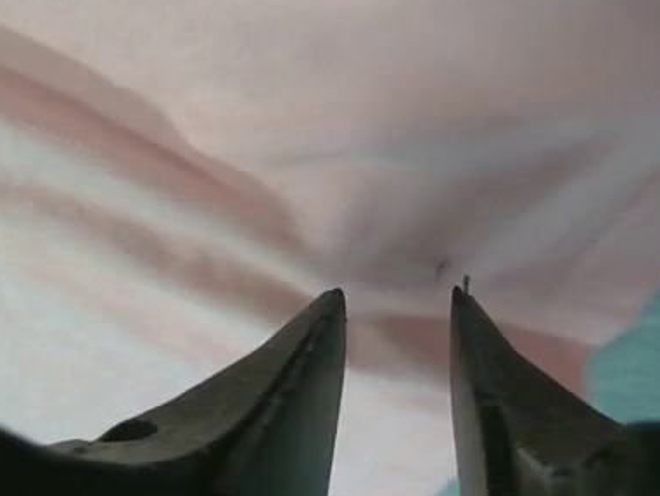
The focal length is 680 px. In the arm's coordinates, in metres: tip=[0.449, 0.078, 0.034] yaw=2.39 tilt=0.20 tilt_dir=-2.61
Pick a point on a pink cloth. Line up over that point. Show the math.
Pink cloth: at (201, 69)
Spot straight below the gripper: (393, 263)
Offset right in the picture ≈ -0.034 m
Offset up in the picture ≈ 0.051 m
Picture right, in the arm's axes = (cos(yaw), sin(yaw)) = (cos(2.39), sin(2.39)) = (-0.731, 0.683)
Picture up, in the arm's axes = (-sin(yaw), cos(yaw)) = (-0.683, -0.731)
Move = offset right × picture right + offset up × picture up = -0.034 × (-0.731, 0.683) + 0.051 × (-0.683, -0.731) = (-0.010, -0.061) m
Goal = tip + move = (0.449, 0.078) + (-0.010, -0.061) = (0.439, 0.017) m
Length of the move = √((-0.010)² + (-0.061)²) = 0.062 m
Already lined up (within 0.02 m)? 0.062 ≥ 0.02, so no
